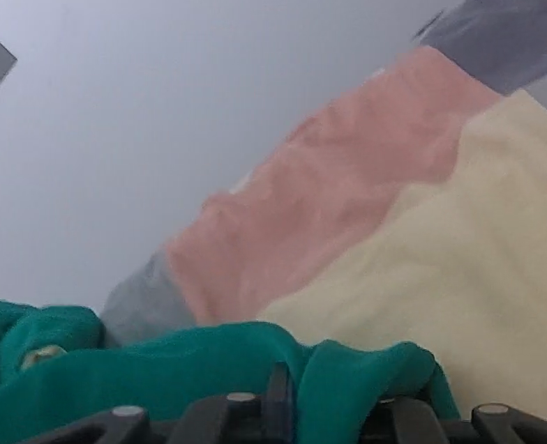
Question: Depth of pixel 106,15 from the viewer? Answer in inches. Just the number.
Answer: 52

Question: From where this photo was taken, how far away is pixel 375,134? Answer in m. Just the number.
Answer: 0.34

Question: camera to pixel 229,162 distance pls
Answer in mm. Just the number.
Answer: 1474

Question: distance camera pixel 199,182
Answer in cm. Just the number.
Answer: 148

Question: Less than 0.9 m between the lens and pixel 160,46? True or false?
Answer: false

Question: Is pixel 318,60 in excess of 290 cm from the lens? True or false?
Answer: false

